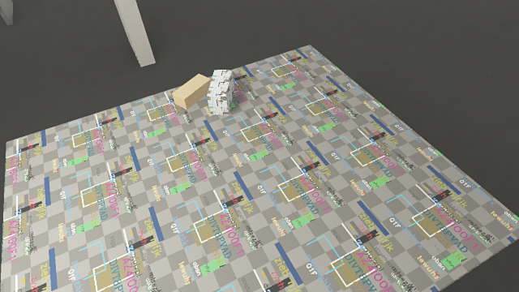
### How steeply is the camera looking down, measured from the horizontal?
Approx. 48°

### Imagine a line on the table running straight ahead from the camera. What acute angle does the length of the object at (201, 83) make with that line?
Approx. 38°

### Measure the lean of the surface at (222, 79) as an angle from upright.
Approx. 90°

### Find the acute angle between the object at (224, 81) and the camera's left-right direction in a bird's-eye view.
Approx. 85°

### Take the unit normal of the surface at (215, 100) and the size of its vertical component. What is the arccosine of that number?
Approx. 88°

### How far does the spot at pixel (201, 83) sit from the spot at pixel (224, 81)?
Approx. 10cm

